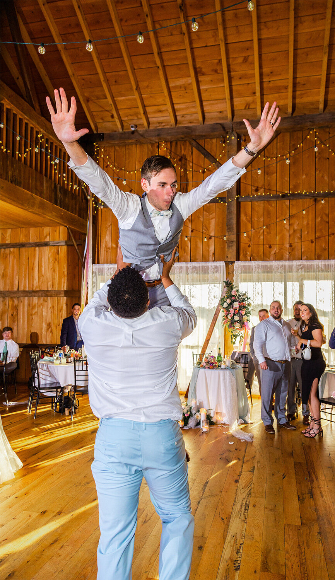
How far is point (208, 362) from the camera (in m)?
6.375
